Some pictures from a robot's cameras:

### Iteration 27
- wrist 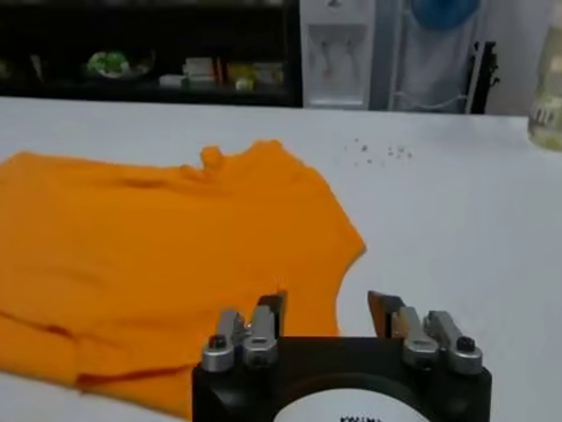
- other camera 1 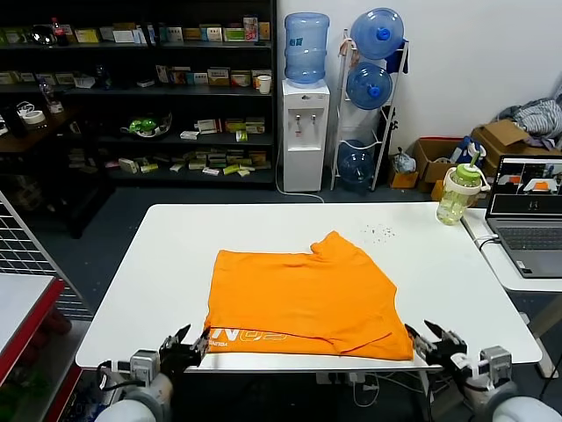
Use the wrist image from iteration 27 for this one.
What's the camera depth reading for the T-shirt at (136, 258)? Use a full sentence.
The z-distance from the camera to the T-shirt at (136, 258) is 40.0 cm.

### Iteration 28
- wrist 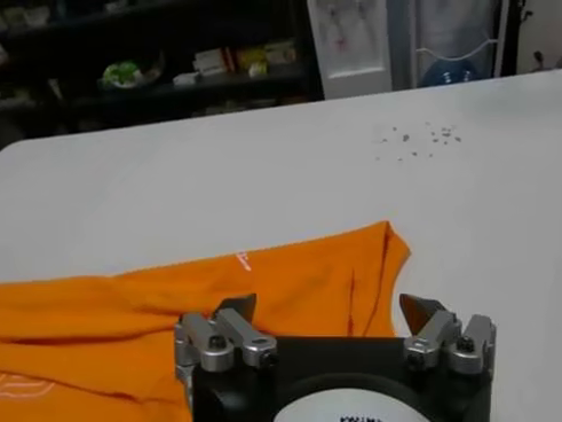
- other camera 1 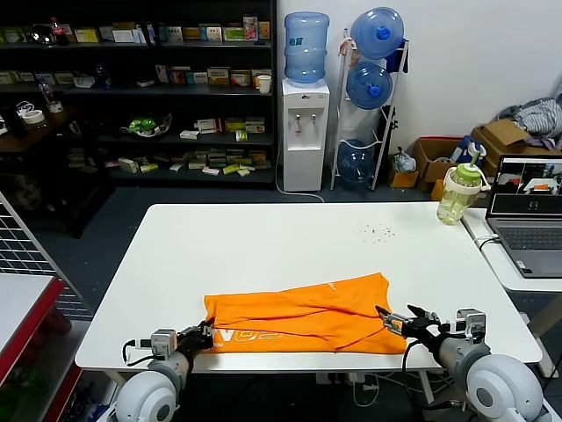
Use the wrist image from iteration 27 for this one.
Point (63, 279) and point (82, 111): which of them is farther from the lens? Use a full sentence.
Of point (63, 279) and point (82, 111), the one sitting further away is point (82, 111).
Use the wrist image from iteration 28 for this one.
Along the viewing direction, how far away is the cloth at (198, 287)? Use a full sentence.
The cloth at (198, 287) lies at roughly 40.1 cm from the camera.

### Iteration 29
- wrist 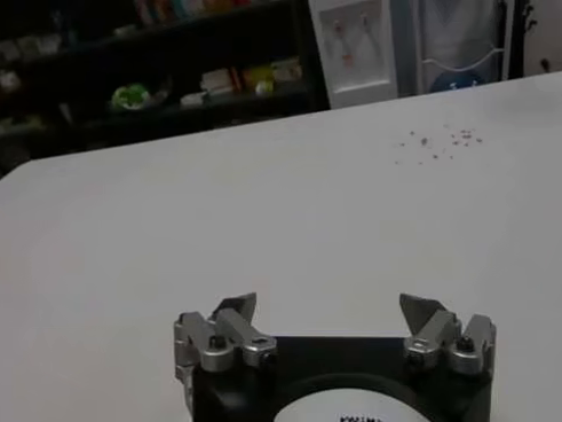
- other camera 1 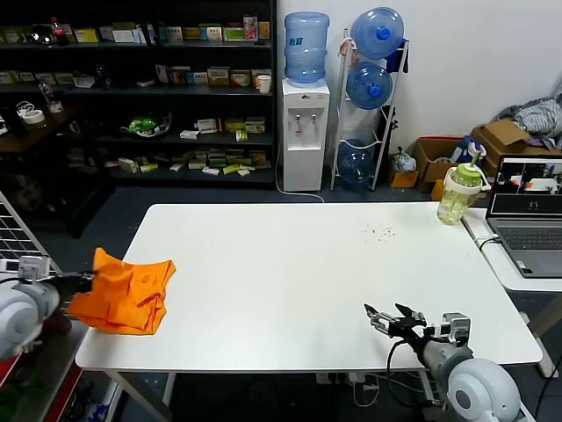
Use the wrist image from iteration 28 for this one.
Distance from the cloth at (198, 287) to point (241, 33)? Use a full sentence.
Measured point to point, point (241, 33) and the cloth at (198, 287) are 180.4 cm apart.
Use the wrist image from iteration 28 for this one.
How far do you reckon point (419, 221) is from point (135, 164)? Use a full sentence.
The estimated distance from point (135, 164) to point (419, 221) is 48.7 cm.
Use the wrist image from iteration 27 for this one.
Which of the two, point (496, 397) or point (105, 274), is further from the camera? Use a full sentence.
Comparing point (105, 274) and point (496, 397), the more distant object is point (105, 274).
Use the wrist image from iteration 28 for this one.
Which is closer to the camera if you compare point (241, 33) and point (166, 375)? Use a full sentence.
The nearer to the camera, of point (241, 33) and point (166, 375), is point (166, 375).
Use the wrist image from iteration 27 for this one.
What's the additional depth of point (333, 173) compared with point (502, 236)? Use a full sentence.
Relative to the camera, point (333, 173) is deeper than point (502, 236) by 13.2 cm.
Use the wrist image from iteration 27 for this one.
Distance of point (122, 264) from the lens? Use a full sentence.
Point (122, 264) appears at a camera distance of 39.5 cm.
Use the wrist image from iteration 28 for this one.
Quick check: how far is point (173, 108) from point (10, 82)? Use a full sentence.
A string stretched from point (173, 108) to point (10, 82) would measure 104.9 cm.
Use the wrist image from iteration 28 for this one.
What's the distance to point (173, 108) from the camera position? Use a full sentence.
The picture puts point (173, 108) at a depth of 223.6 cm.
